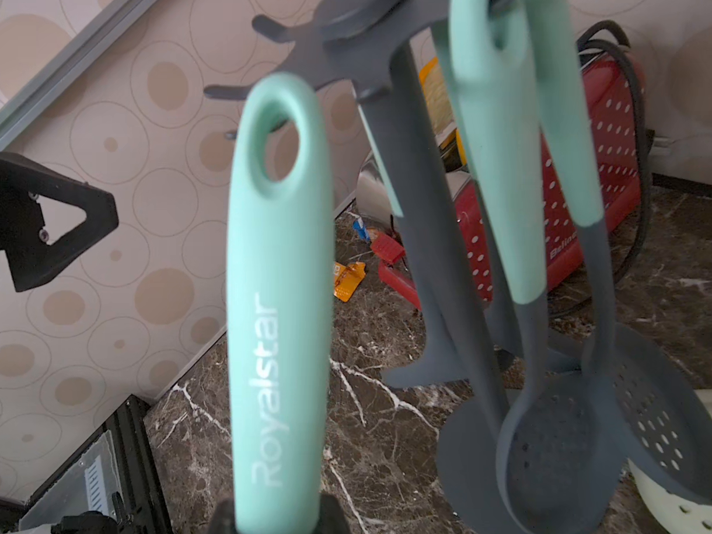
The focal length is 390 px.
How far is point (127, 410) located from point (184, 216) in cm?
35.5

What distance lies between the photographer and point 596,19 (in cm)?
49.5

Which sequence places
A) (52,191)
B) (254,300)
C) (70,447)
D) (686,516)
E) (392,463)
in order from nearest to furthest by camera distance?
1. (254,300)
2. (52,191)
3. (686,516)
4. (392,463)
5. (70,447)

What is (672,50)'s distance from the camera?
47.3 centimetres

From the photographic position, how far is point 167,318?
65.9 cm

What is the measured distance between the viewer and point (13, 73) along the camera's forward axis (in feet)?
1.358

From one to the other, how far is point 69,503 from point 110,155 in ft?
1.807

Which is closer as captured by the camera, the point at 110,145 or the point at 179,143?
the point at 110,145

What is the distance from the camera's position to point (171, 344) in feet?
2.244

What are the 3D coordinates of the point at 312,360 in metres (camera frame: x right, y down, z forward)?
(-0.008, 0.016, 0.072)

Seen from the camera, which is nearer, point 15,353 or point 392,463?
point 392,463

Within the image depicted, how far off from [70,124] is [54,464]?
57.5 cm

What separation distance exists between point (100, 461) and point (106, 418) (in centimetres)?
7.9

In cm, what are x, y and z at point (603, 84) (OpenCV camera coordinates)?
(20.3, -14.2, 39.3)

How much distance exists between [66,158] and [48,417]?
1.392 feet

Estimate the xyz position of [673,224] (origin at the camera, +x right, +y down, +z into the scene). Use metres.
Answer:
(0.324, -0.038, 0.493)

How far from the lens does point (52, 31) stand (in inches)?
16.81

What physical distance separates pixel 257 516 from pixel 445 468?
0.386 metres

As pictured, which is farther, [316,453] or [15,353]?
[15,353]

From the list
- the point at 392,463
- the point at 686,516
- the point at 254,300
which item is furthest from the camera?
the point at 392,463

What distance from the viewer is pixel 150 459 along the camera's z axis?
1.851ft

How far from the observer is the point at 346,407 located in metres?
0.499

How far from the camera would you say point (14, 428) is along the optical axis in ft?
1.805
